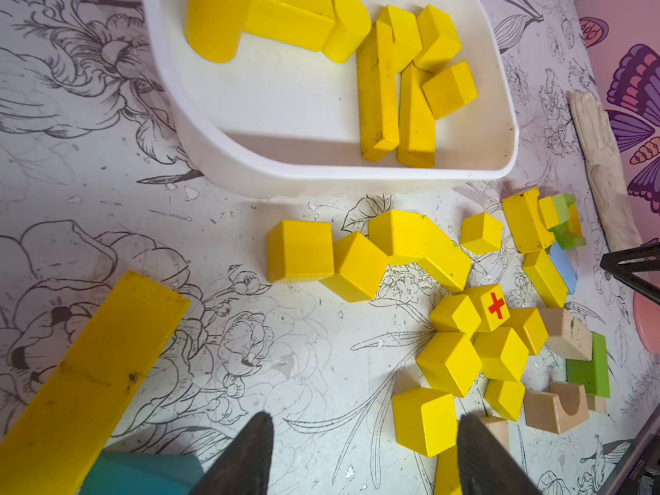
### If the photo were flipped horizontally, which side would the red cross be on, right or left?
Left.

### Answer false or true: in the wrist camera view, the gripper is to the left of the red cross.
True.

